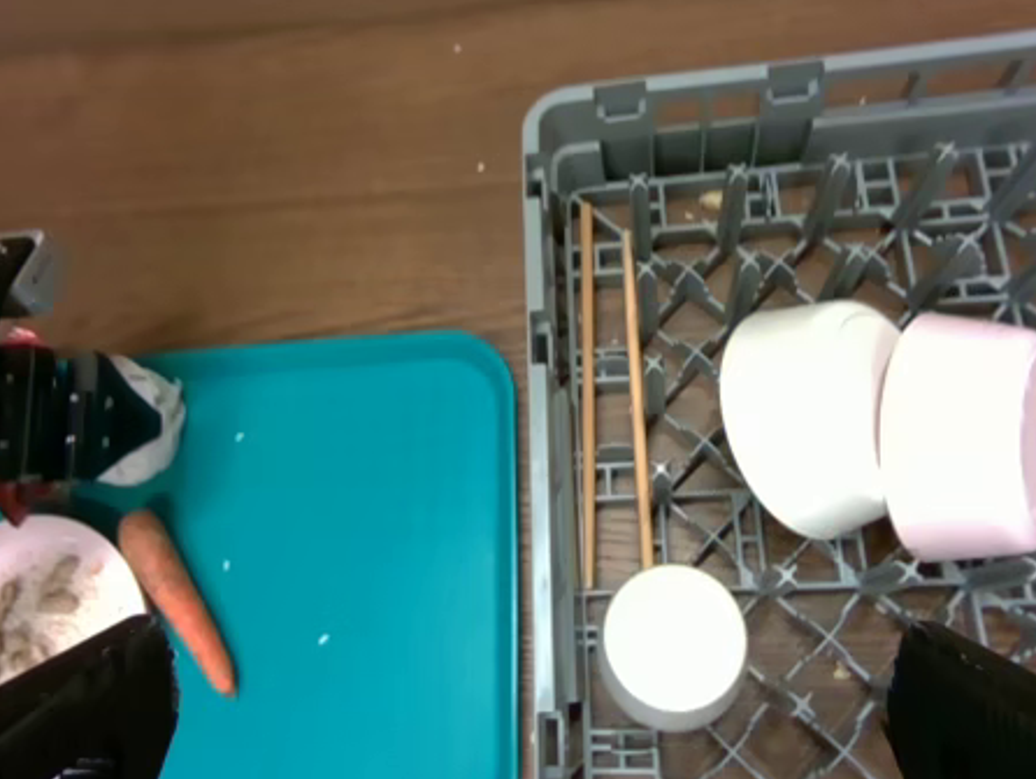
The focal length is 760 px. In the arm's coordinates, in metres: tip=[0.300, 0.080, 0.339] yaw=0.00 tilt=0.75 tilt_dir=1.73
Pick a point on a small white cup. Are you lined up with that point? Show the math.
Small white cup: at (807, 352)
Where the gripper would land if lowered vertically: (613, 638)
Offset right in the image: about 0.089 m
Offset up in the image: about 0.123 m
Image right, in the arm's axes = (cos(yaw), sin(yaw)) = (cos(0.00), sin(0.00)) = (1.000, 0.000)
Image up, in the arm's axes = (-sin(yaw), cos(yaw)) = (0.000, 1.000)
Move = offset right * image right + offset up * image up = 0.089 * (1.000, 0.000) + 0.123 * (0.000, 1.000) = (0.089, 0.123) m
Target = tip + move = (0.300, 0.080) + (0.089, 0.123) = (0.389, 0.203) m
Length of the move = sqrt(0.089^2 + 0.123^2) = 0.152 m
Lined up (within 0.02 m)? 0.152 >= 0.02, so no
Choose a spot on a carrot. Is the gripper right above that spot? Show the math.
Carrot: at (147, 547)
Where the gripper would land if lowered vertically: (613, 638)
Offset right in the image: about -0.287 m
Offset up in the image: about 0.048 m
Image right, in the arm's axes = (cos(yaw), sin(yaw)) = (cos(0.00), sin(0.00)) = (1.000, 0.000)
Image up, in the arm's axes = (-sin(yaw), cos(yaw)) = (0.000, 1.000)
Move = offset right * image right + offset up * image up = -0.287 * (1.000, 0.000) + 0.048 * (0.000, 1.000) = (-0.287, 0.048) m
Target = tip + move = (0.300, 0.080) + (-0.287, 0.048) = (0.013, 0.128) m
Length of the move = sqrt((-0.287)^2 + 0.048^2) = 0.291 m
Lined up (within 0.02 m)? 0.291 >= 0.02, so no
